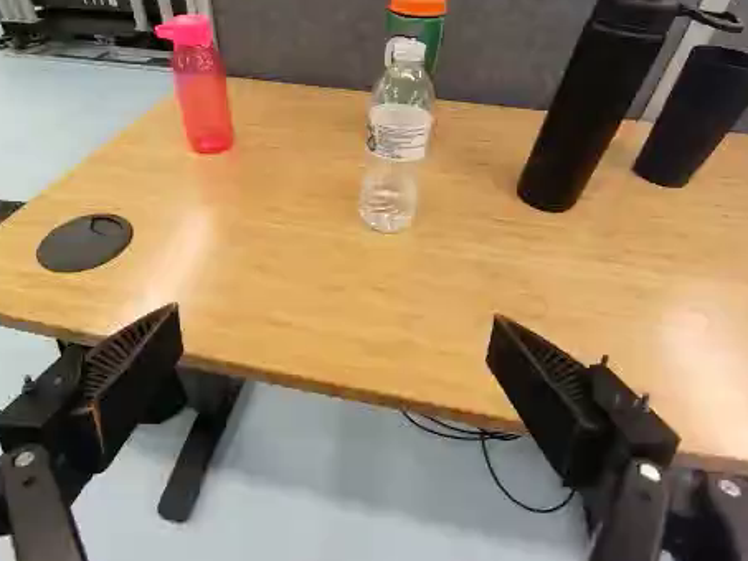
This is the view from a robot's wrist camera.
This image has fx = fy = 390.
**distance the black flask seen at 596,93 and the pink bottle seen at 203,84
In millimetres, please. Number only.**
462

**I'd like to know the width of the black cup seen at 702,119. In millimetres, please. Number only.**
83

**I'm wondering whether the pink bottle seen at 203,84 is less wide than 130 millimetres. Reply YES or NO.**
YES

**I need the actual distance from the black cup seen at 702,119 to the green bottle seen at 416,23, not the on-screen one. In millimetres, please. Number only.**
379

